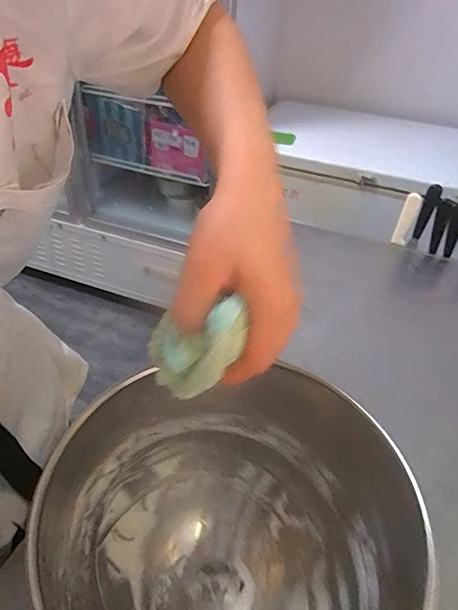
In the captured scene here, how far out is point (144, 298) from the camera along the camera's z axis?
1.67 metres

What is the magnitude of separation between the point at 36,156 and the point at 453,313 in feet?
2.36

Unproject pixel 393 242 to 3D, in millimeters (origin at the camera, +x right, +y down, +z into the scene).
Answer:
(367, -139, 921)

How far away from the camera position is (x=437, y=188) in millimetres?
842

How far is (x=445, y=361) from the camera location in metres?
0.66

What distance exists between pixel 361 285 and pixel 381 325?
4.30 inches

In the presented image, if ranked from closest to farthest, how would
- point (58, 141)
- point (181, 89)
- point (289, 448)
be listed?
point (58, 141), point (181, 89), point (289, 448)

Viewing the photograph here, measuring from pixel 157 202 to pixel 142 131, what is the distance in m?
0.29

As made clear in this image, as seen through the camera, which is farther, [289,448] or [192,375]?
[289,448]

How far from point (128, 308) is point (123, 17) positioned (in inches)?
59.99

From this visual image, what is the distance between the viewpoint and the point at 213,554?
396 millimetres

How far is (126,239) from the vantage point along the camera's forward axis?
155.7cm

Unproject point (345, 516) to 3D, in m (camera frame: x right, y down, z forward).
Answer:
(0.097, 0.176, 0.345)

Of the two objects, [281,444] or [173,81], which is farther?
[281,444]

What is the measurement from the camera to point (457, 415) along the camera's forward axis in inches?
22.71

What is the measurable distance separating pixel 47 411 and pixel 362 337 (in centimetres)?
48.5

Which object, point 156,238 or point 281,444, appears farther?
point 156,238

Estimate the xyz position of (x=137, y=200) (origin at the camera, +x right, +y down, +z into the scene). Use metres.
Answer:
(-0.344, -0.395, 1.564)

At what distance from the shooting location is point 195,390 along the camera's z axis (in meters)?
0.26

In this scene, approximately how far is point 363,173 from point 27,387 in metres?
0.98

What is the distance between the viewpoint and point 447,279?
0.83 metres

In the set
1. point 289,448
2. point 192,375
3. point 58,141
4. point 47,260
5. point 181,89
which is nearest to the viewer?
point 192,375

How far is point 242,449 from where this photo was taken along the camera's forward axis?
0.41 meters
